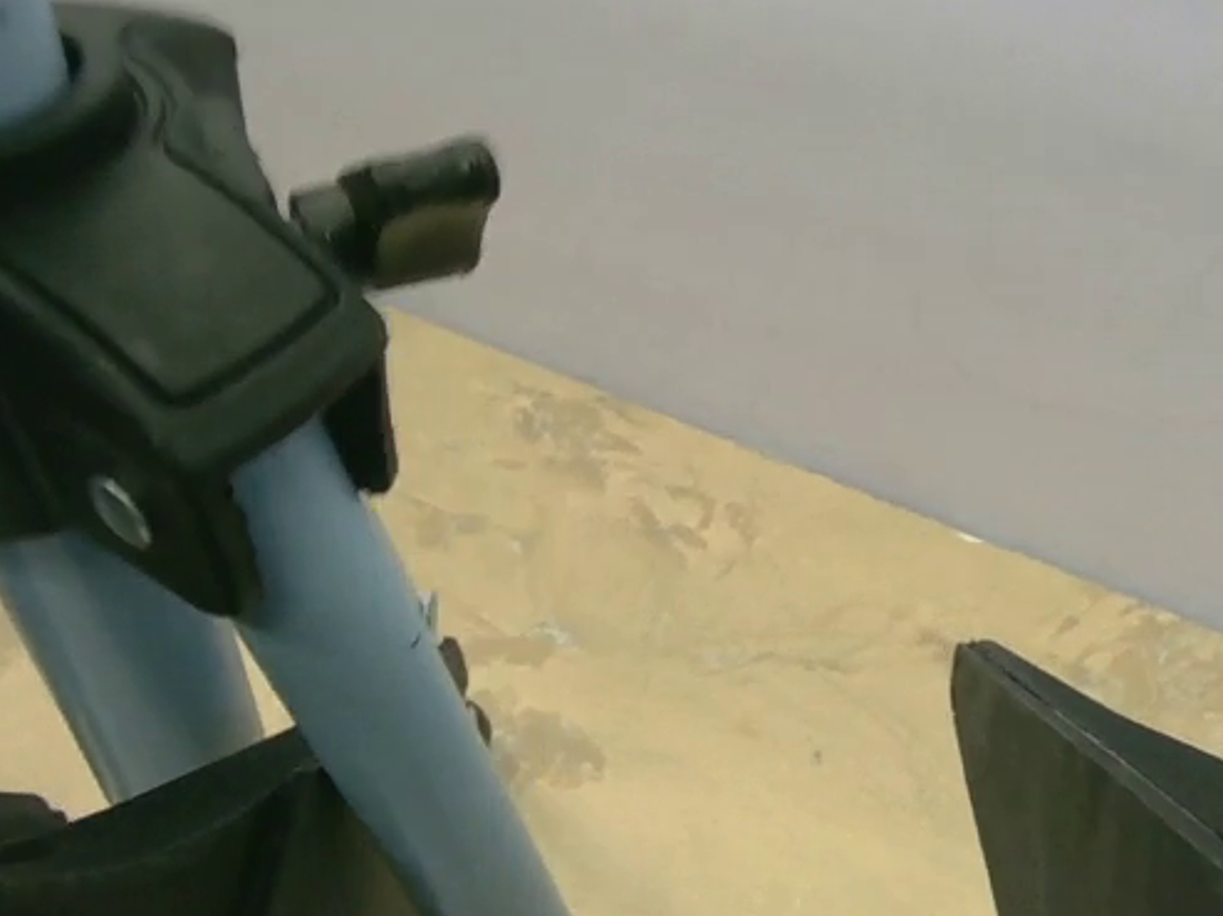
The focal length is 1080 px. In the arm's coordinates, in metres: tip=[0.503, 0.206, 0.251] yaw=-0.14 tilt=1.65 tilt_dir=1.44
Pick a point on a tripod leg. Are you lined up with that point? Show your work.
Tripod leg: at (375, 719)
Spot straight below the gripper: below the picture
Error right in the picture ≈ -0.033 m
Error up in the picture ≈ -0.038 m (measured parallel to the ground, though from here the point appears above the landing spot)
Picture right, in the arm's axes = (cos(yaw), sin(yaw)) = (cos(-0.14), sin(-0.14)) = (0.990, -0.140)
Picture up, in the arm's axes = (-sin(yaw), cos(yaw)) = (0.140, 0.990)
Move = error right * picture right + error up * picture up = -0.033 * (0.990, -0.140) + (-0.038) * (0.140, 0.990) = (-0.038, -0.033) m
Target = tip + move = (0.503, 0.206) + (-0.038, -0.033) = (0.465, 0.173) m
Distance to move = sqrt((-0.038)^2 + (-0.033)^2) = 0.050 m
Lined up (within 0.02 m)? 0.050 >= 0.02, so no
